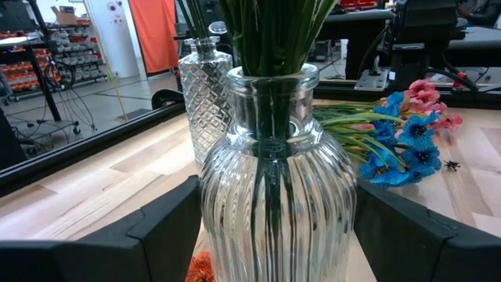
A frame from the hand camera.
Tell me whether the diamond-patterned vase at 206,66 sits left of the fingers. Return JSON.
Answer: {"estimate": true}
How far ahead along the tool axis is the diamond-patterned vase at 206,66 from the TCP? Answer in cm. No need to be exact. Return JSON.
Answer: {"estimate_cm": 15}
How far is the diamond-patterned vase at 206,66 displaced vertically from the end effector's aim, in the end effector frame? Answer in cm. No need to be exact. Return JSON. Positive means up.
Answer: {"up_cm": 4}
